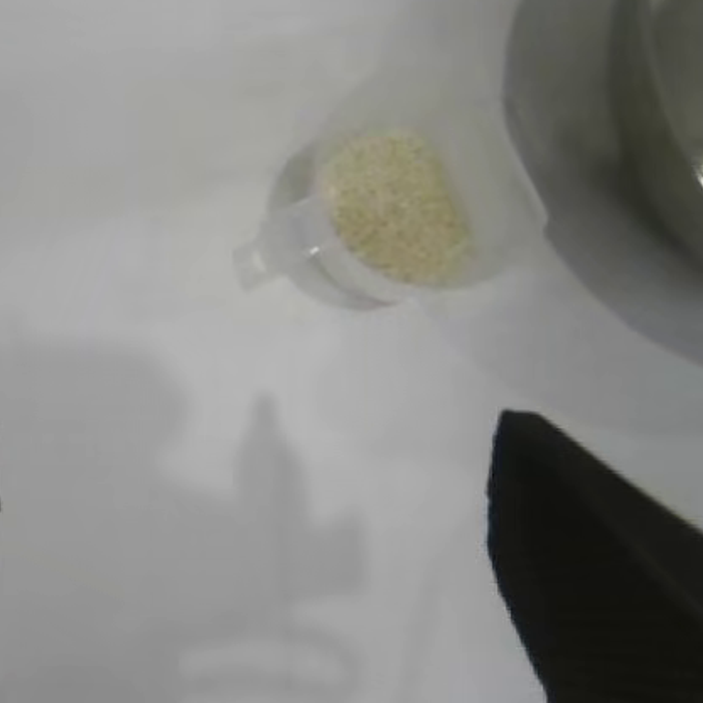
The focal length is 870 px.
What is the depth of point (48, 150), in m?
0.319
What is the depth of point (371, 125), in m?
0.306
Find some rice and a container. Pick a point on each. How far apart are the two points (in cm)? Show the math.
Rice: at (395, 214), depth ≈ 30.0 cm
Container: at (493, 193), depth ≈ 33.0 cm
Gap in the image plane ≈ 4.3 cm
Depth gap = 33.0 − 30.0 = 3.0 cm
Distance = √(gap in the image plane² + depth gap²) = √(4.3² + 3.0²) = 5.2 cm
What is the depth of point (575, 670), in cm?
8.8
